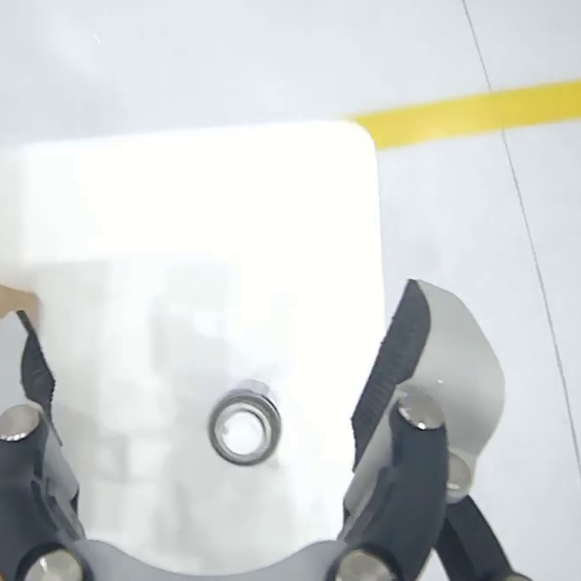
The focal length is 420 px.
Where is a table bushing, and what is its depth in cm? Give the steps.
Location: (248, 432)
Edge pixels: (227, 393), (261, 462)
Size in pixels = √((261 - 227)² + (462 - 393)²) = 77 px
True size ≈ 4.1 cm
Distance = focal length · true size / size in pixels = 420 · 4.1 / 77 = 22.4 cm
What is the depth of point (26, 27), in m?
1.08
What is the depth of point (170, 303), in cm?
35.0
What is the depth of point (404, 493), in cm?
7.2
